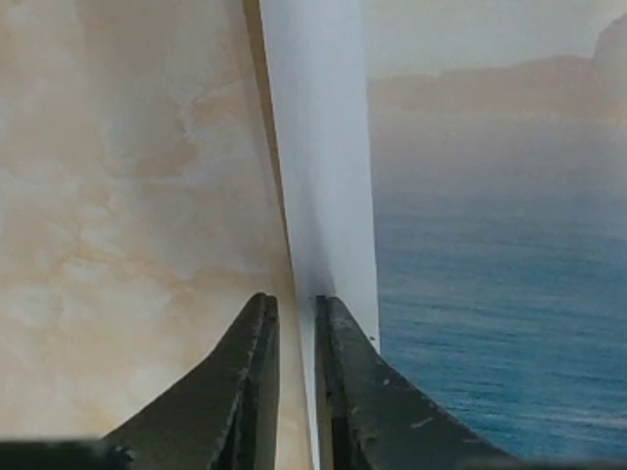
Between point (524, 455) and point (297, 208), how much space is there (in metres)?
0.108

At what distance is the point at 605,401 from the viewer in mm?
149

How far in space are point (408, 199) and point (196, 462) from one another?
7.7 centimetres

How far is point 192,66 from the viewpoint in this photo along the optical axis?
5.27 inches

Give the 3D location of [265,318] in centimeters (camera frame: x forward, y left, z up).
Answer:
(12.7, 0.8, -1.4)

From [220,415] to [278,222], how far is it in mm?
65

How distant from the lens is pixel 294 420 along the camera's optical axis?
0.172 meters

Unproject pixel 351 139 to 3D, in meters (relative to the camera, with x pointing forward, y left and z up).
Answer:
(0.131, -0.007, 0.017)

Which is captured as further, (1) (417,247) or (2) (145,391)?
(2) (145,391)

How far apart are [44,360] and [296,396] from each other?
2.50 inches

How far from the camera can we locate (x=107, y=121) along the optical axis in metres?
0.144

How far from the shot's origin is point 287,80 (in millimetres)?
128

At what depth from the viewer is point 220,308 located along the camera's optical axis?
0.161 meters

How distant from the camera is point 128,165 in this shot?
5.80 inches

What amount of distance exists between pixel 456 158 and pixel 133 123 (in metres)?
0.061

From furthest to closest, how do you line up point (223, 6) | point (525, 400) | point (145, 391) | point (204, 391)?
point (145, 391)
point (525, 400)
point (223, 6)
point (204, 391)

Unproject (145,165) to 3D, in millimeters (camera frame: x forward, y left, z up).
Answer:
(147, 33, 14)

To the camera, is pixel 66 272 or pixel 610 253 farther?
pixel 66 272

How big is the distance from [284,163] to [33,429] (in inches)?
4.37

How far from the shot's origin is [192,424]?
0.083 meters

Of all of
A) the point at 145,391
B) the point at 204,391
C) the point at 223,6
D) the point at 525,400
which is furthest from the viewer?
the point at 145,391

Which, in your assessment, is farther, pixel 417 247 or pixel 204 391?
pixel 417 247

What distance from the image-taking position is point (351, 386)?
97 millimetres
